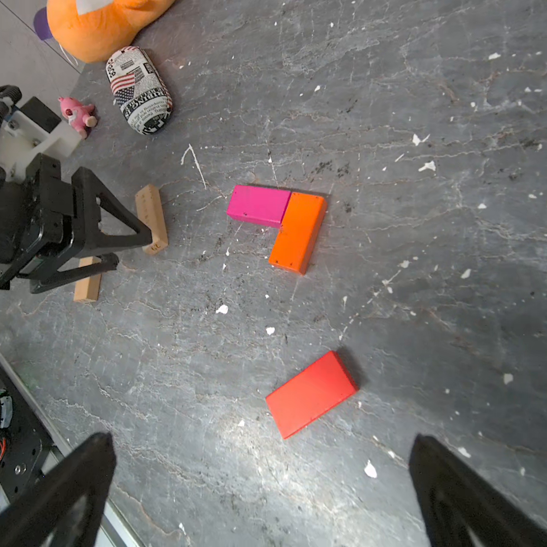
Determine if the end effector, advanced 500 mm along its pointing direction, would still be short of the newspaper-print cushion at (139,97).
No

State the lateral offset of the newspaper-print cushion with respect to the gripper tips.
Something like 159 mm to the left.

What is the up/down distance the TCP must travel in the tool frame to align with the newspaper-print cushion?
Looks like 101 mm up.

